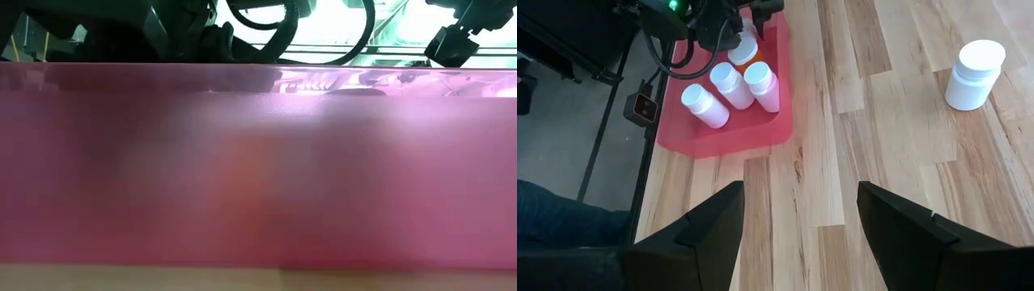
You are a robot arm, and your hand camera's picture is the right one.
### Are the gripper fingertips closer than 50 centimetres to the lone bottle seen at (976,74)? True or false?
true

